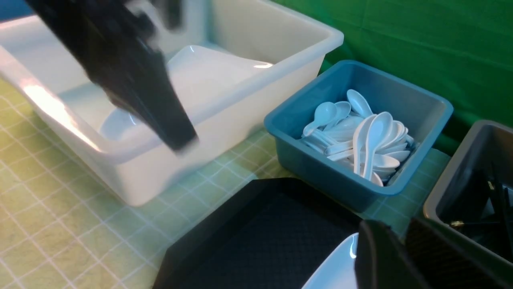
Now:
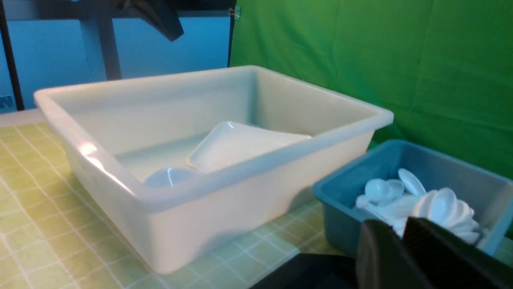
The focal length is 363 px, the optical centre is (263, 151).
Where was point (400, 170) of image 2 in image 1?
[348, 91]
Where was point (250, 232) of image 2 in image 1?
[211, 160]
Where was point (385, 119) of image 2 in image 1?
[336, 41]
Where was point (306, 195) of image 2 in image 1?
[262, 122]
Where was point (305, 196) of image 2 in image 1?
[261, 124]
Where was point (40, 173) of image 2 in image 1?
[2, 114]
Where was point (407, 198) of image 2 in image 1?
[352, 119]
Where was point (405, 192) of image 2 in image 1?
[352, 111]
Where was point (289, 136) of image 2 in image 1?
[247, 58]
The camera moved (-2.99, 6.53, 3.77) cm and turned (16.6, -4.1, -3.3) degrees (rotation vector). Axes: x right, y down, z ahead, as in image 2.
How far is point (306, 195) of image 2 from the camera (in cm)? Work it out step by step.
Same point in image 1: (262, 122)
Lens distortion: small
Without the rotation = (262, 122) rotated by (-16.6, 4.1, 3.3) degrees = (287, 229)
Shift in y = 229 - 195 = 34 px
Pixels from centre = 229 - 151 = 78 px
Depth = (focal length · move down - pixels from centre · move ahead) / shift = (363 · 6.53 - 78 · 3.77) / 34 = (2370.39 - 294.06) / 34 = 2076.33 / 34 = 61.1 cm
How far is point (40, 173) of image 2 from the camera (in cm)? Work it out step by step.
Same point in image 1: (2, 114)
Lens distortion: small
Without the rotation = (2, 114) rotated by (-16.6, 4.1, 3.3) degrees = (37, 206)
Shift in y = 206 - 173 = 33 px
Pixels from centre = 206 - 151 = 55 px
Depth = (focal length · move down - pixels from centre · move ahead) / shift = (363 · 6.53 - 55 · 3.77) / 33 = (2370.39 - 207.35) / 33 = 2163.04 / 33 = 65.5 cm
